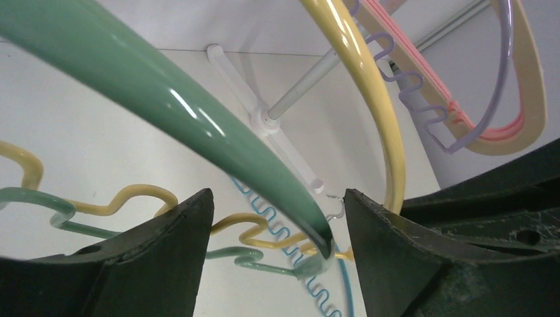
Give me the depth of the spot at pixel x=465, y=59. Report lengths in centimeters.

~79.2 centimeters

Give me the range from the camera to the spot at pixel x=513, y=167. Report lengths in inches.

~6.1 inches

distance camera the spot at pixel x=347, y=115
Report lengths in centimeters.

~74.7 centimeters

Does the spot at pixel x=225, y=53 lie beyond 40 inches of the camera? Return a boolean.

false

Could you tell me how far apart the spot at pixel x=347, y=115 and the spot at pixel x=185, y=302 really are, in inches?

~27.4 inches

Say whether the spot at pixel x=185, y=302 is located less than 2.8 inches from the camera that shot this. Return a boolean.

false

